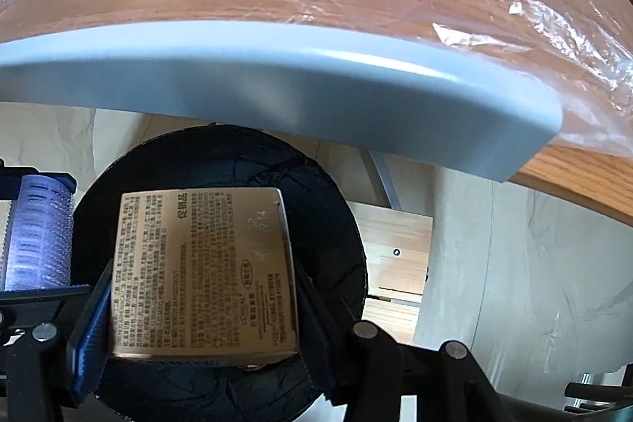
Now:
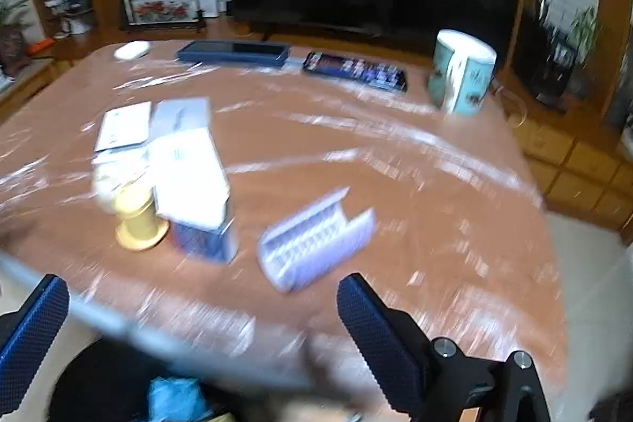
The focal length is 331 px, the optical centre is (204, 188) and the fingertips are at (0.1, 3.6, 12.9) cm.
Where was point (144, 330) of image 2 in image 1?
[150, 27]
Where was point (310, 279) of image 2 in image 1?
out of view
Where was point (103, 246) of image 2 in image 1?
out of view
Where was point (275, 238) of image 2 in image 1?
out of view
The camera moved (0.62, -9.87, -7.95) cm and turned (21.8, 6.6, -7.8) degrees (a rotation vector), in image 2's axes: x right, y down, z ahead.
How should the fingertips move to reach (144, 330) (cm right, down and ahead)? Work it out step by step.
Match in image 1: (150, 27)
Lens distortion: too large to triangulate
Estimated depth: about 17.8 cm
Right of the camera: about -3.5 cm
Down from the camera: about 8.3 cm
From the fingertips = (right, down, depth) - fingertips = (-3.5, 8.3, 17.8) - (0.1, 3.6, 12.9) = (-3.6, 4.7, 4.9) cm
Between the fingers? no
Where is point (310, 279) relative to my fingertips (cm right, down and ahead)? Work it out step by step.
Match in image 1: out of view, so can't triangulate
Estimated depth: about 19.6 cm
Right of the camera: about 6.7 cm
Down from the camera: about 5.7 cm
From the fingertips = (right, down, depth) - fingertips = (6.7, 5.7, 19.6) - (0.1, 3.6, 12.9) = (6.6, 2.1, 6.7) cm
Between the fingers? no
